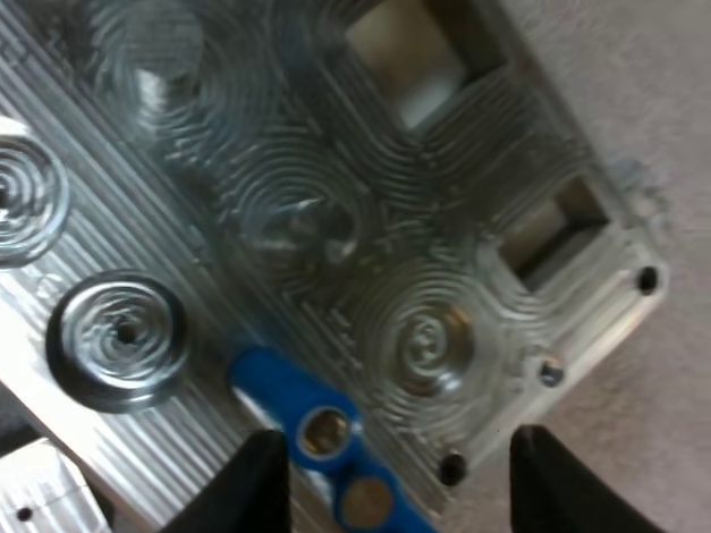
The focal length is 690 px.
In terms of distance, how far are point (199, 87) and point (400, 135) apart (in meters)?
0.061

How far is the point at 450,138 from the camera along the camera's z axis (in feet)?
0.716

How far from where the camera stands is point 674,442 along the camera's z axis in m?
0.323

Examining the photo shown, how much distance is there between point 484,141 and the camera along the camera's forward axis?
221mm

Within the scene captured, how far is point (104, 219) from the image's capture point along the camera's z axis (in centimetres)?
19.0

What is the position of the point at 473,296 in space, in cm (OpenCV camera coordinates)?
(3.8, 1.0, 22.4)

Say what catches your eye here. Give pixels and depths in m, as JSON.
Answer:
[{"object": "fixture", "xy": [445, 223], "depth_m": 0.219}]

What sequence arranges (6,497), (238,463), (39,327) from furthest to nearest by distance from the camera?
(6,497), (39,327), (238,463)

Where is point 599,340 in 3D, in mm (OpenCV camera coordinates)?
(84, 26, 239)

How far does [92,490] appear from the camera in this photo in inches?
8.75

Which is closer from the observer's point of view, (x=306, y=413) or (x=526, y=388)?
(x=306, y=413)

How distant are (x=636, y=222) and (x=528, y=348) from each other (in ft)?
0.193

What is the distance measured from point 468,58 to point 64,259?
141 mm

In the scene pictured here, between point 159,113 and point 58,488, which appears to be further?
point 58,488

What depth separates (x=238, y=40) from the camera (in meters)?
0.196

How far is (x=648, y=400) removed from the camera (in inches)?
12.46

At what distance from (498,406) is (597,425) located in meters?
0.104

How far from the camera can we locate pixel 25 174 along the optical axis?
0.185 meters
